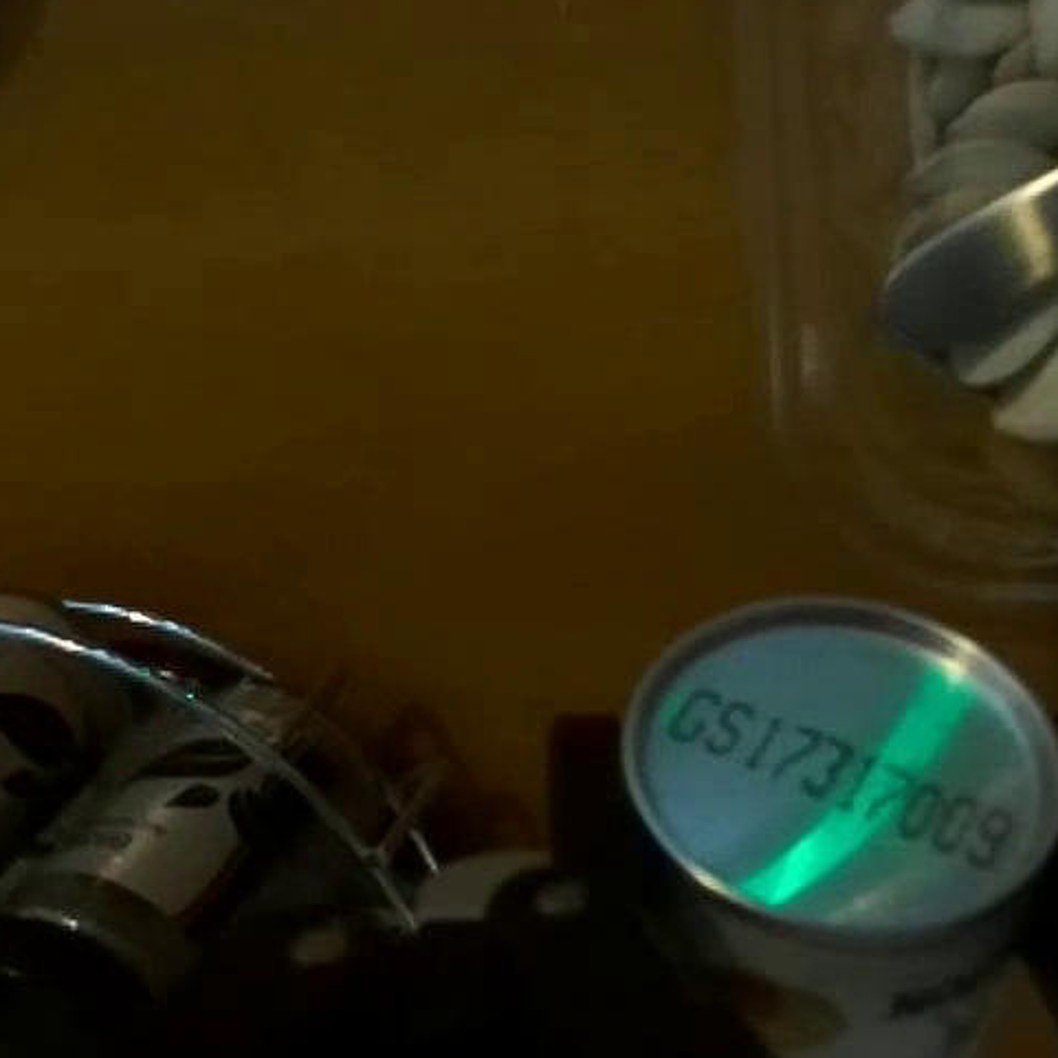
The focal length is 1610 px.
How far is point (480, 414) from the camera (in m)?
0.290
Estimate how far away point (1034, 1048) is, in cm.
31.2
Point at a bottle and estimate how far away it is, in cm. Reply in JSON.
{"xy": [845, 766], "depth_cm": 14.3}
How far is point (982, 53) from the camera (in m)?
0.200
